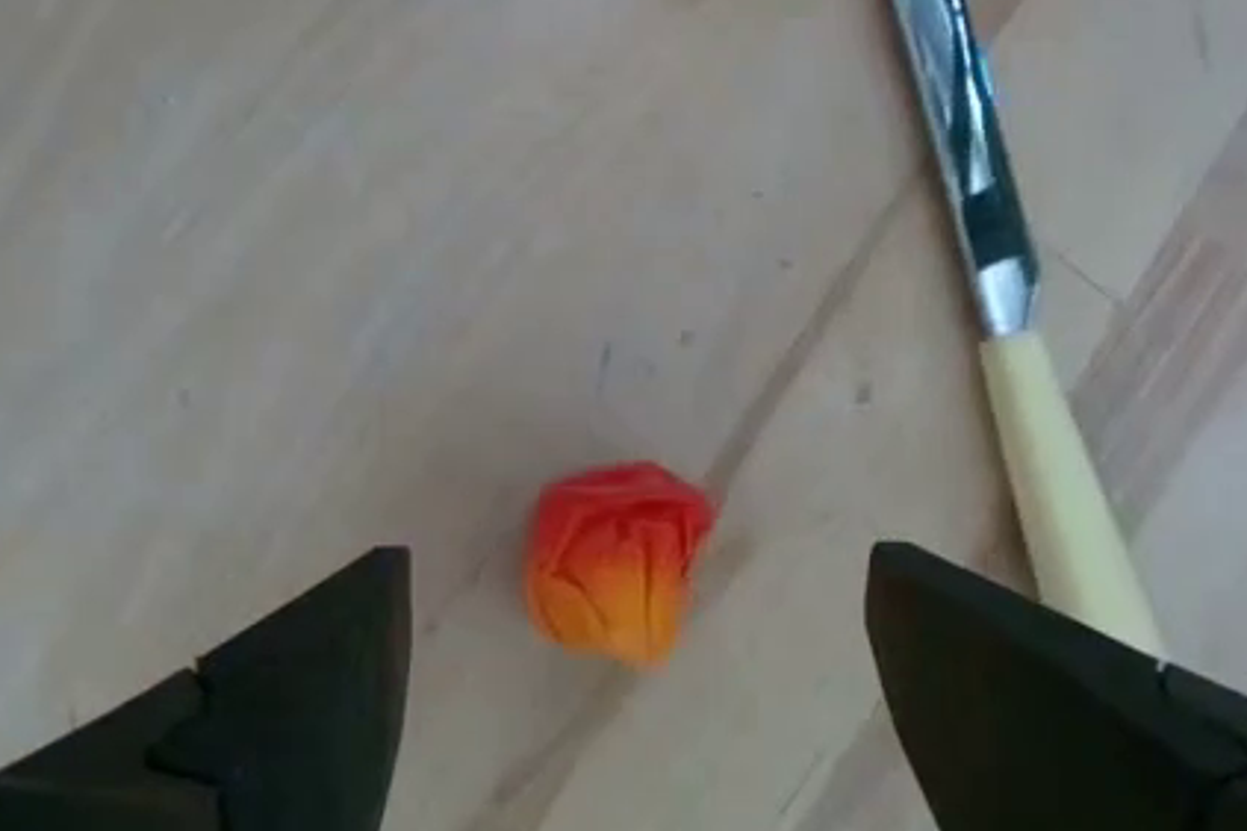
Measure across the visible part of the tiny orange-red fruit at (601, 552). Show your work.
True span: about 2.4 cm
Endpoints: (531, 531), (688, 579)
Apparent span = sqrt((688 - 531)^2 + (579 - 531)^2) = 164 px
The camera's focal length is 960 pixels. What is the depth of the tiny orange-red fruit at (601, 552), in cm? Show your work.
Distance = focal length * true span / apparent span = 960 * 2.4 / 164 = 14.0 cm
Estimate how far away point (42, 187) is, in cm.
14.5
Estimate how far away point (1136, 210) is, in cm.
17.2
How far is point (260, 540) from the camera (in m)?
0.148
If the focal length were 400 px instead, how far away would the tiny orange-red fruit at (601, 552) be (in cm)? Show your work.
Distance = focal length * true span / apparent span = 400 * 2.4 / 164 = 5.9 cm
